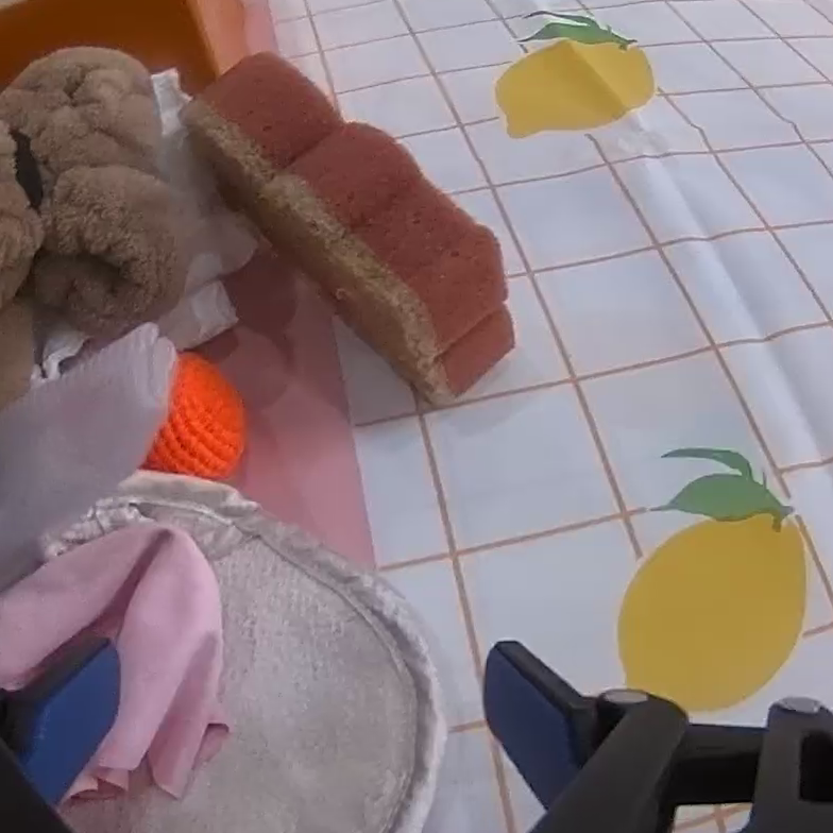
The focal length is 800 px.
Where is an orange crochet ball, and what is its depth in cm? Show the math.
Location: (201, 442)
Edge pixels: (188, 475), (221, 373)
Apparent size = √((221 - 188)² + (475 - 373)²) = 107 px
Actual size ≈ 3.1 cm
Depth = focal length × actual size / apparent size = 800 × 3.1 / 107 = 23.2 cm
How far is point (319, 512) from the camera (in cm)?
22.9
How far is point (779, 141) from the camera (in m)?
0.276
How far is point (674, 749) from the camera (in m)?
0.078
